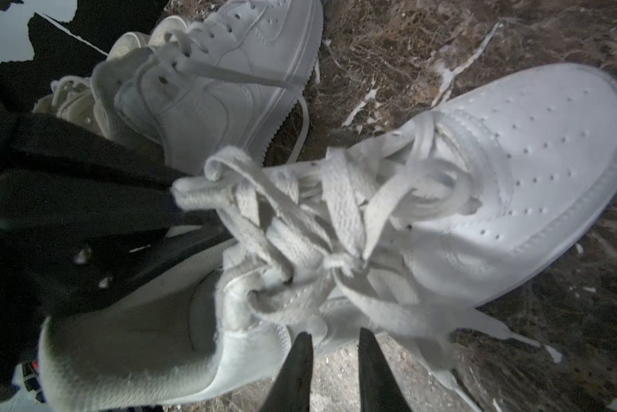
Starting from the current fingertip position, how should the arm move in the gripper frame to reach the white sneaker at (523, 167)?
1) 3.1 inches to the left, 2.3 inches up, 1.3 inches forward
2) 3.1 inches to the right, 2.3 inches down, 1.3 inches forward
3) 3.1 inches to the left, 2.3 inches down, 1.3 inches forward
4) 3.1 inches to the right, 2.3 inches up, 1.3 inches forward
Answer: 4
